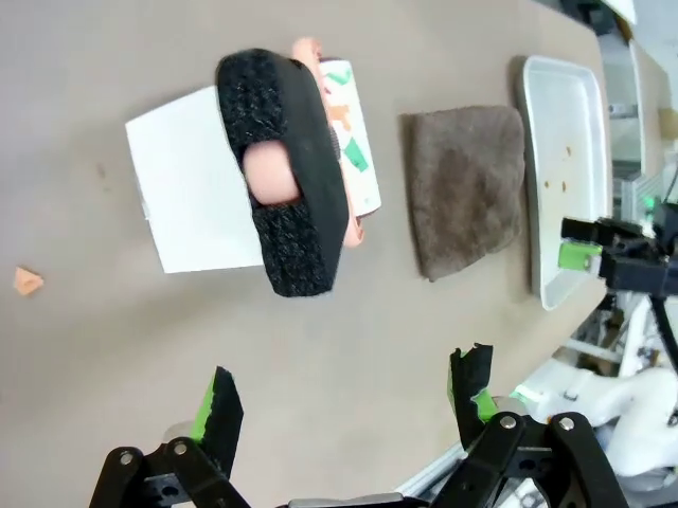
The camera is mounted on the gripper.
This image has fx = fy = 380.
- Which is further into the scene, the spot at pixel (580,159) or the spot at pixel (461,384)?
- the spot at pixel (580,159)
- how far is it the spot at pixel (580,159) to the spot at pixel (461,384)
Report lengths in centimeters.
- around 63.3 centimeters
- Find the depth of the spot at pixel (250,176). Report lengths in centimeters.
- around 11.4 centimeters
- The spot at pixel (203,430) nearer to the lens than the spot at pixel (645,160)? Yes or no?
- yes
